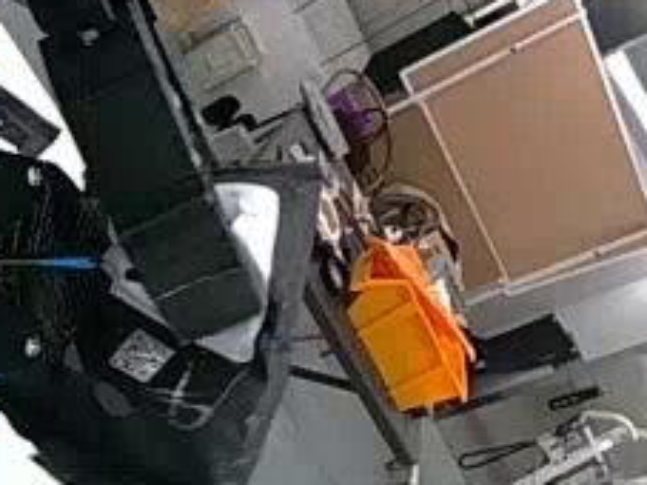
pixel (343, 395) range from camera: 3.1 m.
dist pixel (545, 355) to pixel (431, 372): 3.8 m.
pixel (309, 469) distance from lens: 2.5 m.
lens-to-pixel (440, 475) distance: 3.9 m.
